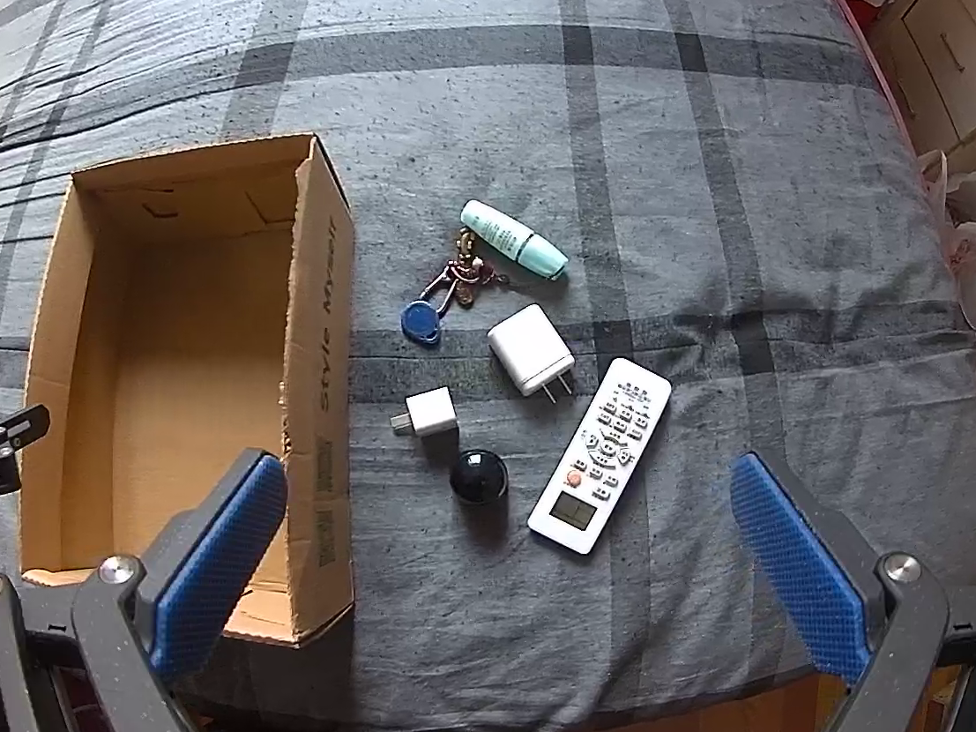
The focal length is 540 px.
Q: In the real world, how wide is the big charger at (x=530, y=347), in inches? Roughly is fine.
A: roughly 2 in
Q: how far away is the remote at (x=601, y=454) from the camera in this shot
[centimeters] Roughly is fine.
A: roughly 35 cm
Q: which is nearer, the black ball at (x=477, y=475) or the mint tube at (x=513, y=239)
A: the black ball
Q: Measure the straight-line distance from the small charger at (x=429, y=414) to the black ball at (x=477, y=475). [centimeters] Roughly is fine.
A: roughly 5 cm
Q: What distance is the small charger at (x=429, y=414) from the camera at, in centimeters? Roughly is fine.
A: roughly 35 cm
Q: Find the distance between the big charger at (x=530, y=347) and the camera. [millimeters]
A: roughly 369 mm
